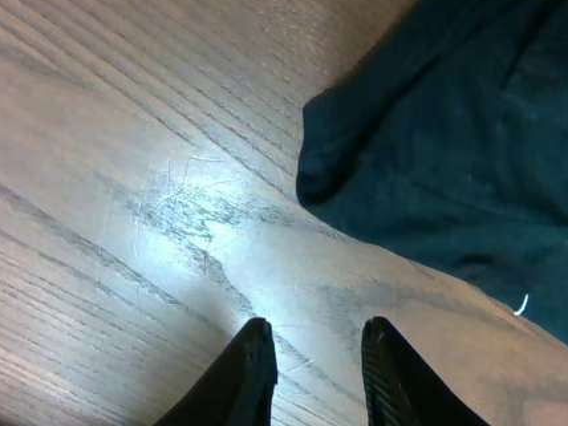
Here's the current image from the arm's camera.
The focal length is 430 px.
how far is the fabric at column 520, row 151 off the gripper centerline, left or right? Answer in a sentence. Measured left/right from the fingertips, the fabric at column 520, row 151 sits 9.6 centimeters right.
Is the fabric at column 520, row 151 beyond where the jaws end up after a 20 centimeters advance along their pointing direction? Nope.
